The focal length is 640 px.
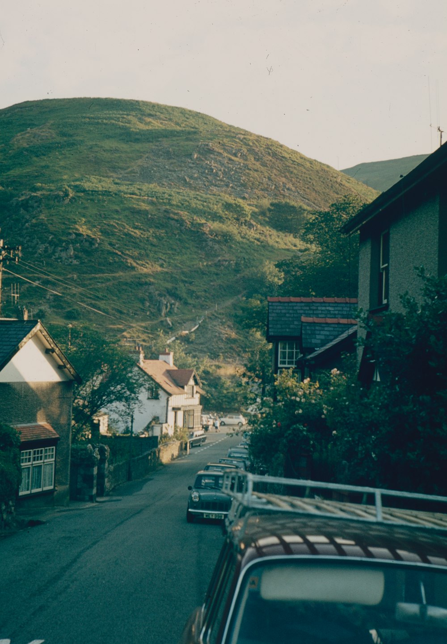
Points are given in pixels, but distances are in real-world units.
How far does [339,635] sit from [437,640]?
0.47 meters

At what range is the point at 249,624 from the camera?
305cm

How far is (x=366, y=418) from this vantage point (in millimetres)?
7816

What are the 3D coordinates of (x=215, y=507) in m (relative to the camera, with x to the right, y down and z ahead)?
(-0.24, 5.43, 18.81)

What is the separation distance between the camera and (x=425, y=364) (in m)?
7.30

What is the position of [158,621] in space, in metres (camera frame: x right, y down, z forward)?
(-0.84, 3.86, 8.27)

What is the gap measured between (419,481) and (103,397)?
35.7 metres

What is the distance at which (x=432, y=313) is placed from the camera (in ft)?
23.9

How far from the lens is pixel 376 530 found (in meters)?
3.48

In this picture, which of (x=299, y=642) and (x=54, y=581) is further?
(x=54, y=581)

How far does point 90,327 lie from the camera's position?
42125mm

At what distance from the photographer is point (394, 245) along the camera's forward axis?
13422 mm

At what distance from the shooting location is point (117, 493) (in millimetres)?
30172

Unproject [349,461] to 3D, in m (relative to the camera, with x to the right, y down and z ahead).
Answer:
(1.72, 1.91, 8.77)

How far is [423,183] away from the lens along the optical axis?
38.1ft

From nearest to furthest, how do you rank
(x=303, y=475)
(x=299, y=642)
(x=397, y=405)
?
(x=299, y=642) < (x=397, y=405) < (x=303, y=475)

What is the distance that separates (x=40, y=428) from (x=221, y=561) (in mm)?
21535

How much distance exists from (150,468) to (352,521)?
39.1 m

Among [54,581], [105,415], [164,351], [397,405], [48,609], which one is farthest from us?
[164,351]

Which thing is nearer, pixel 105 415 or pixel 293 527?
pixel 293 527

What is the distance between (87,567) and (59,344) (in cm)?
2985

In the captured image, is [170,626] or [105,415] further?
[105,415]

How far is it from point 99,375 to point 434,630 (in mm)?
39516
